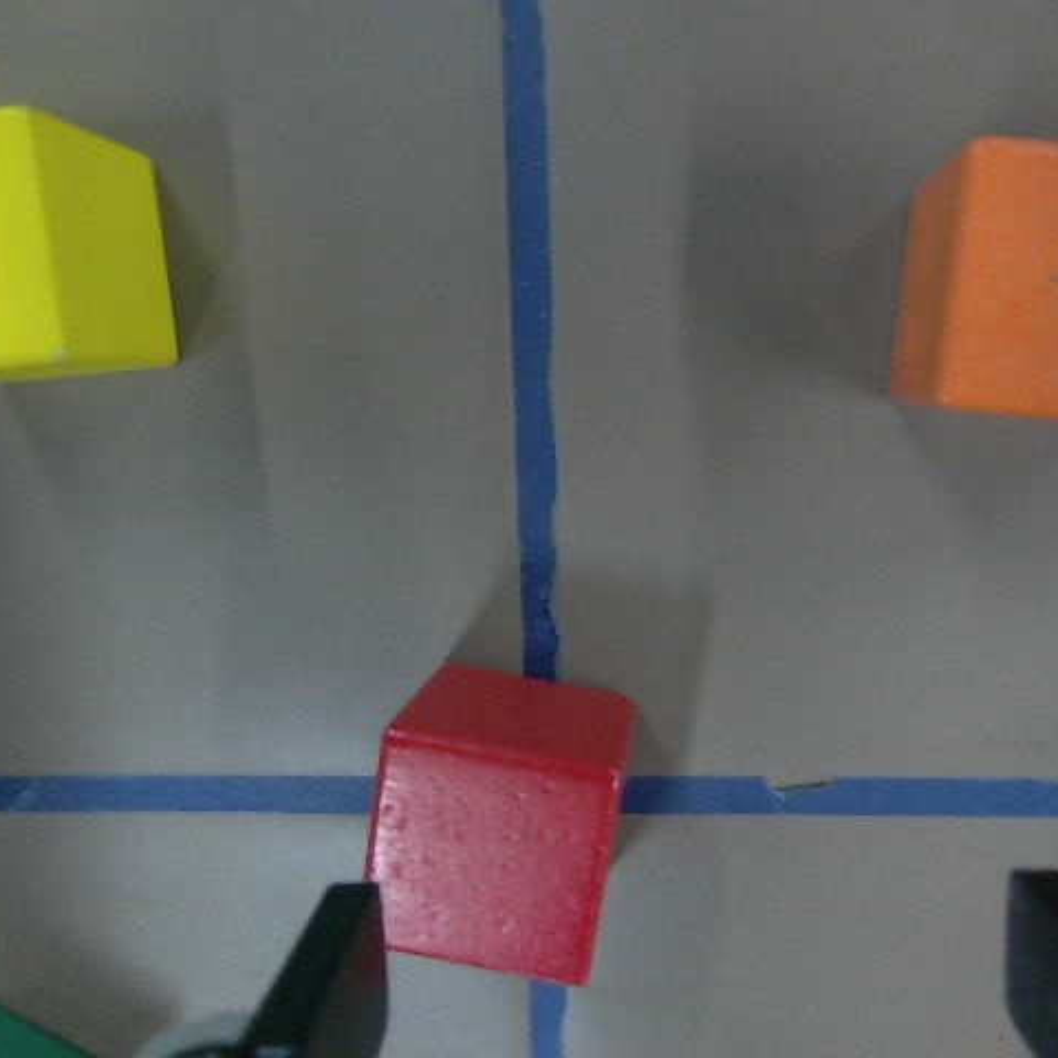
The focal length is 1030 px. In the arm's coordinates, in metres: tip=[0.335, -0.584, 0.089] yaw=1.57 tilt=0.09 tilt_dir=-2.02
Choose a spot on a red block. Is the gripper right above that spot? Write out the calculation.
Red block: at (503, 765)
Where the gripper would land: (694, 735)
Gap right in the picture ~ -0.038 m
Gap up in the picture ~ 0.007 m, ignoring height (the point only appears below the landing spot because of the viewpoint)
Picture right, in the arm's axes = (cos(yaw), sin(yaw)) = (cos(1.57), sin(1.57)) = (0.001, 1.000)
Picture up, in the arm's axes = (-sin(yaw), cos(yaw)) = (-1.000, 0.001)
Move = gap right * picture right + gap up * picture up = -0.038 * (0.001, 1.000) + 0.007 * (-1.000, 0.001) = (-0.007, -0.038) m
New position = tip + move = (0.335, -0.584) + (-0.007, -0.038) = (0.328, -0.622) m
Distance to move = sqrt((-0.007)**2 + (-0.038)**2) = 0.039 m
Lined up (within 0.02 m)? 0.039 >= 0.02, so no
